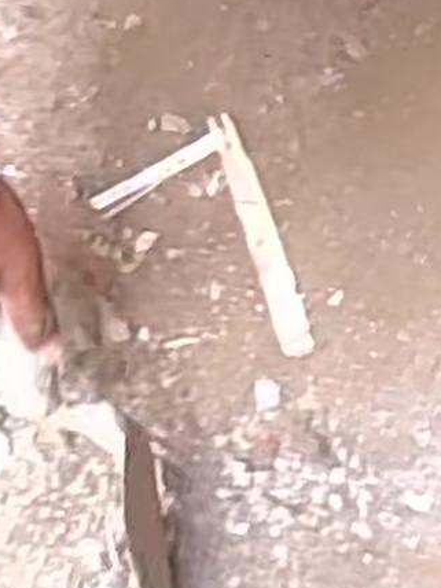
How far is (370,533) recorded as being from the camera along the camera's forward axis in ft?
2.104

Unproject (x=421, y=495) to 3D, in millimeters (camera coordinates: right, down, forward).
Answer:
(115, 114, 637)

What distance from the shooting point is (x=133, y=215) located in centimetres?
66.7

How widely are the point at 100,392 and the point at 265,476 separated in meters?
0.107

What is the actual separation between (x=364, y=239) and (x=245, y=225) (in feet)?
0.236

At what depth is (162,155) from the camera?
67.1 centimetres

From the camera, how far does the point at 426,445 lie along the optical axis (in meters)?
0.635

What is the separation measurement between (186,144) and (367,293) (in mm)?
143

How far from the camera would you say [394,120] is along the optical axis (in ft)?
2.169

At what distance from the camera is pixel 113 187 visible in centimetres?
67.1

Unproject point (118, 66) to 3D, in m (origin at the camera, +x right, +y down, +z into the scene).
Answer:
(-0.064, -0.143, 0.687)

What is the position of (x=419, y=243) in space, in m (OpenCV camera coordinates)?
(0.118, -0.030, 0.646)

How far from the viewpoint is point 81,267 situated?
0.665m

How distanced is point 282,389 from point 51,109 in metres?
0.225

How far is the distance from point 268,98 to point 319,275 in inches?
4.53

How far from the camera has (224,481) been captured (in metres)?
0.652

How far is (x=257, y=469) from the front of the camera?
651 mm

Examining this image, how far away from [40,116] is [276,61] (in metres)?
0.151
